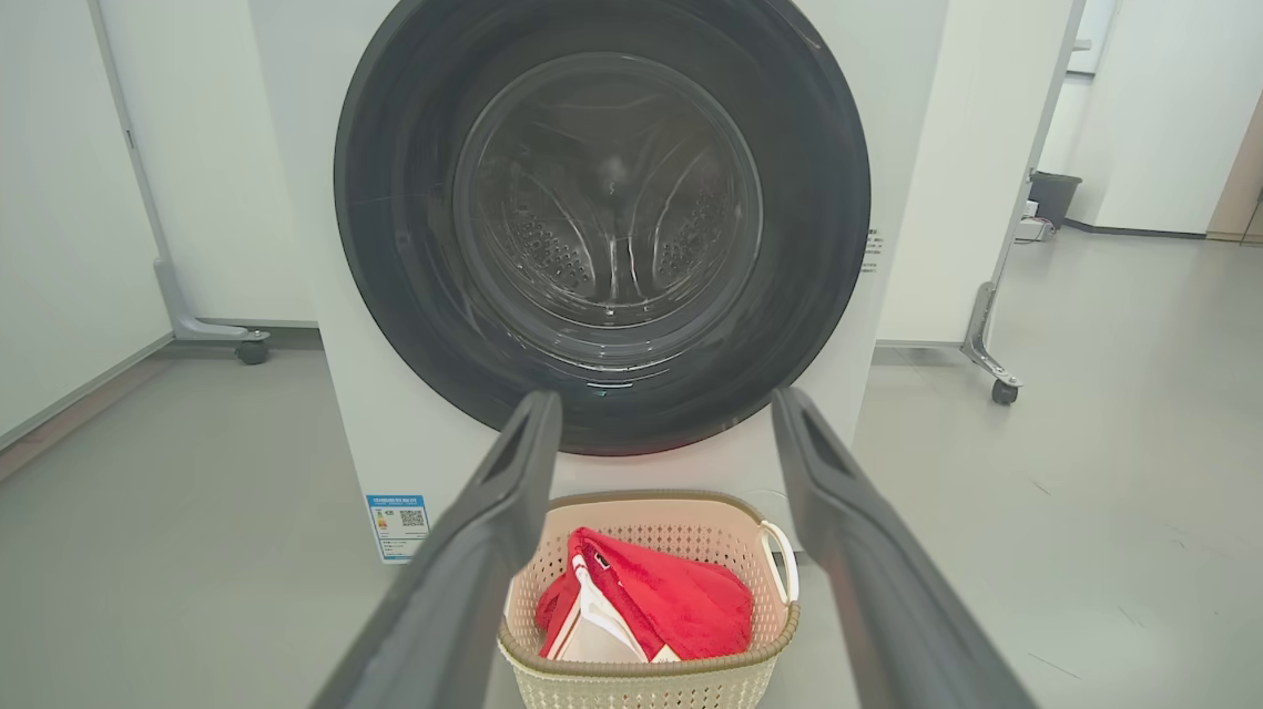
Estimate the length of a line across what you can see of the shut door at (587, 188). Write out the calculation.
Real size ≈ 47.1 cm
Endpoints: (334, 188), (869, 188)
Size in the image = 869 − 334 = 535 px
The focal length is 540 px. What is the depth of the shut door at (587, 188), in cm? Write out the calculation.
Depth = focal length × real size / size in the image = 540 × 47.1 / 535 = 47.5 cm
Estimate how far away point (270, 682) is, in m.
0.485
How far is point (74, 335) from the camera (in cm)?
83.0
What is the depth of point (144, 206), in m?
0.940
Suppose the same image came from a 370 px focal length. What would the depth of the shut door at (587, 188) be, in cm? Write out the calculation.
Depth = focal length × real size / size in the image = 370 × 47.1 / 535 = 32.6 cm
